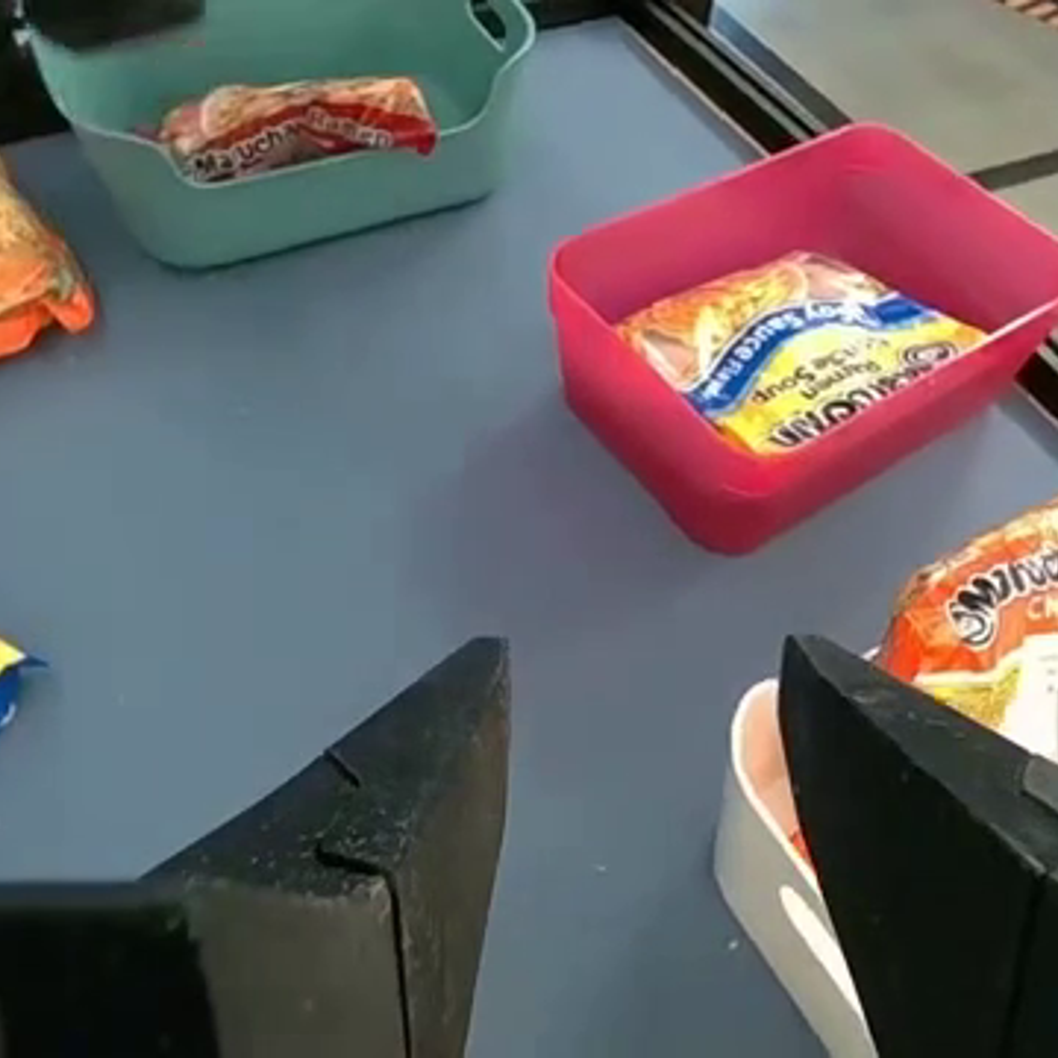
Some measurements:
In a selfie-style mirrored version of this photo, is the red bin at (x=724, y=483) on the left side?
yes
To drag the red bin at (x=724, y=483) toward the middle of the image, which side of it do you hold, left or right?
left
